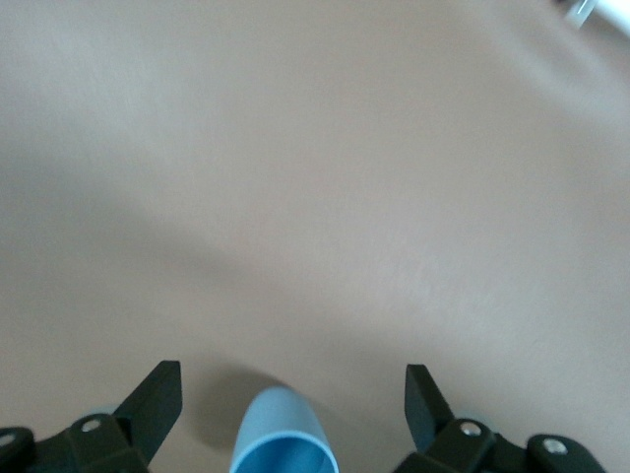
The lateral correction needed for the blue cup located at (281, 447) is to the left.
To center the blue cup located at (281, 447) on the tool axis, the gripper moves 2 cm left and 13 cm down.
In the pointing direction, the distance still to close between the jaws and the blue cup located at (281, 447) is 16 cm.
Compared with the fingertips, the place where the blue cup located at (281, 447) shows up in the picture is lower.
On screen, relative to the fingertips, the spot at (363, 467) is lower.
